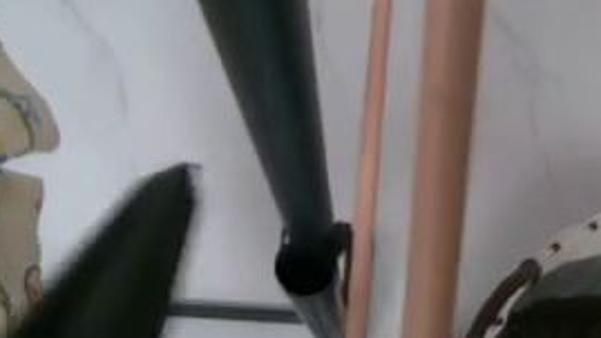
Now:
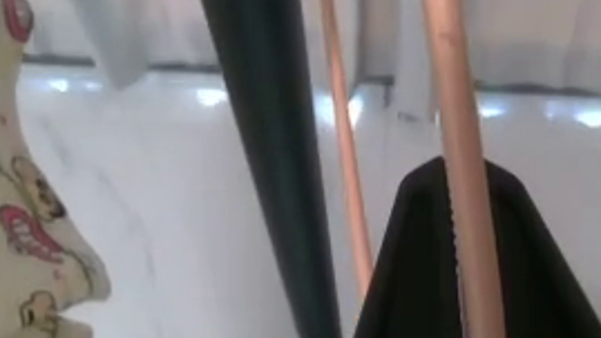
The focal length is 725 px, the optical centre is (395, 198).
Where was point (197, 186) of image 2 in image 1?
[172, 13]
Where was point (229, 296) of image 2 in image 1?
[208, 134]
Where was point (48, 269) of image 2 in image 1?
out of view
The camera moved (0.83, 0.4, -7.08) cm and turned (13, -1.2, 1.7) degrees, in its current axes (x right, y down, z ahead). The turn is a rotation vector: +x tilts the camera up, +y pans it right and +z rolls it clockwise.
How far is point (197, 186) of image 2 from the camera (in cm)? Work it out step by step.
In image 1: (172, 13)
Lens distortion: small
Corrected for the turn = (172, 13) rotated by (-13, 1.2, -1.7) degrees = (192, 188)
Disparity in x = 192 - 197 = -5 px, too small to triangulate
Estimated depth ≈ 125.6 cm
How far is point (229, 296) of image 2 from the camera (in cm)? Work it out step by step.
In image 1: (208, 134)
Lens distortion: small
Corrected for the turn = (208, 134) rotated by (-13, 1.2, -1.7) degrees = (224, 305)
Disparity in y = 305 - 296 = 9 px, too small to triangulate
Estimated depth ≈ 116.2 cm
